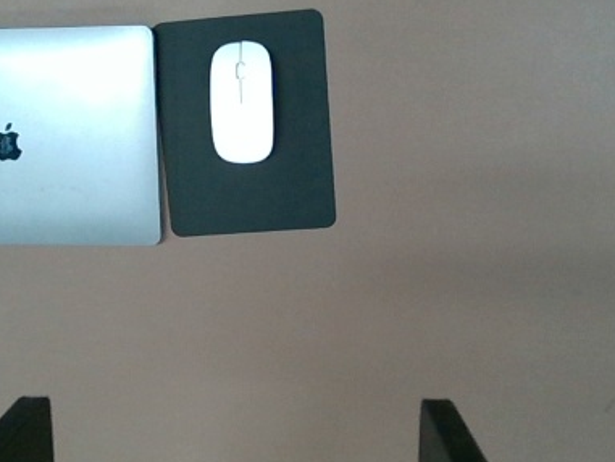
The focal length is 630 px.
<question>At what distance from the camera does the surface at (284,184) appear? Give it in centimeters. A rough figure will do. Leave out the unit.</question>
<answer>61</answer>
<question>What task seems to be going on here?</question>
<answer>Possibly arranging items on a desk</answer>
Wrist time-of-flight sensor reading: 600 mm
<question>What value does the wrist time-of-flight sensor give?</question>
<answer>600 mm</answer>
<question>What's the as-the-crow-flies distance from the closed silver laptop @ (4,139) to the white mouse @ (242,100)? Give it in centimeters. A rough figure will do. Leave out the unit.</question>
<answer>24</answer>
<question>How far away from the viewer does the white mouse @ (242,100) sit? Give it in centimeters. A rough figure will do. Leave out the unit.</question>
<answer>57</answer>
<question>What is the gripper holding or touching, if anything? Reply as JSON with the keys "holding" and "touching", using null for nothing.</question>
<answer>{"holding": null, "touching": null}</answer>
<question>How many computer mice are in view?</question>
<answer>One</answer>
<question>What's the camera's distance to the black mat @ (292,196)? Give it in centimeters. A rough figure will do. Leave out the unit.</question>
<answer>61</answer>
